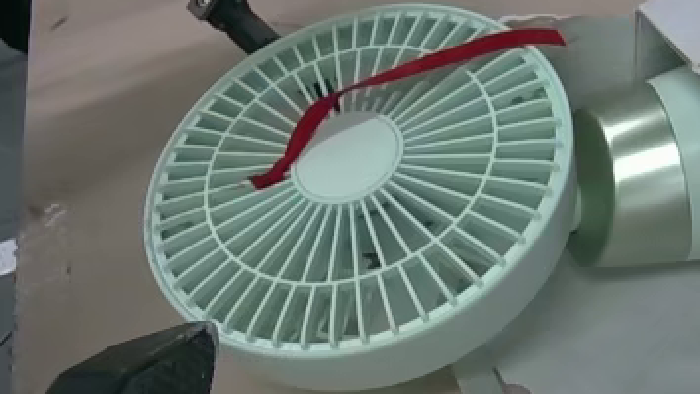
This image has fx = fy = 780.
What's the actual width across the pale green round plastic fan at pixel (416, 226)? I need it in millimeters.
139

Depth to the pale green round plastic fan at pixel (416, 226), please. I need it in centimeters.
23

